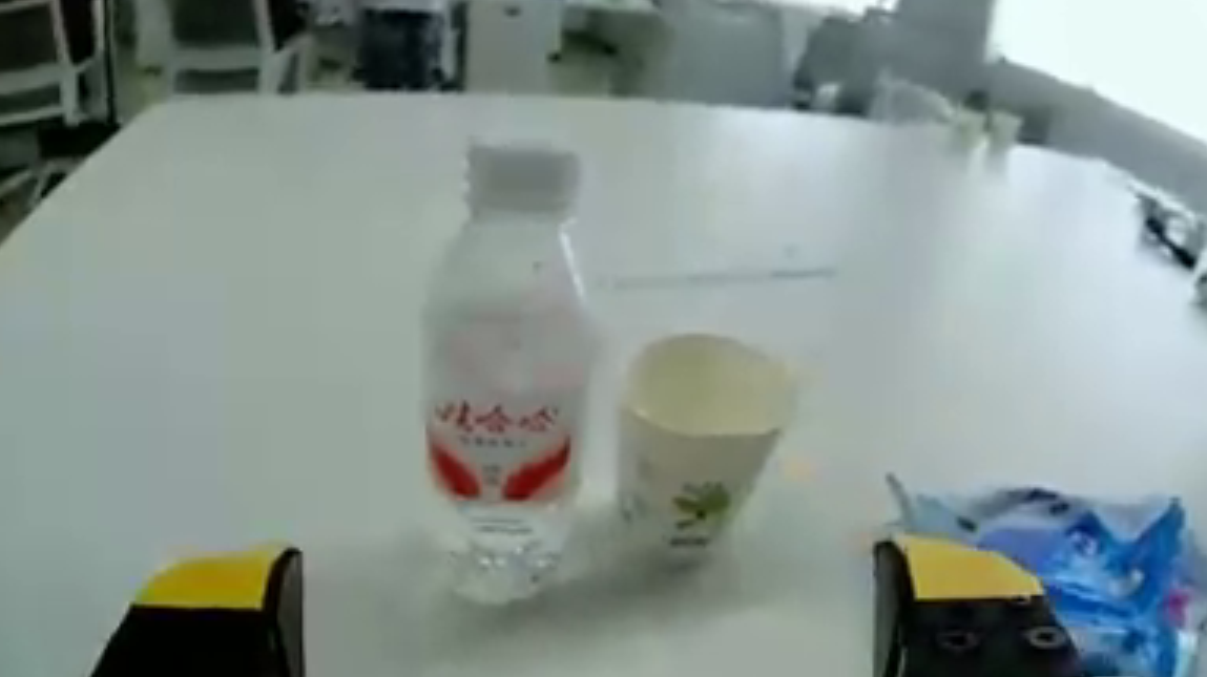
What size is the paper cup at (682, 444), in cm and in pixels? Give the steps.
True span ≈ 8.8 cm
Opposite edges: (637, 527), (738, 342)
Span in pixels = √((738 - 637)² + (527 - 342)²) = 211 px
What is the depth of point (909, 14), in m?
2.85
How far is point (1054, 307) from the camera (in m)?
0.54
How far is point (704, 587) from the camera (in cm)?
25.5
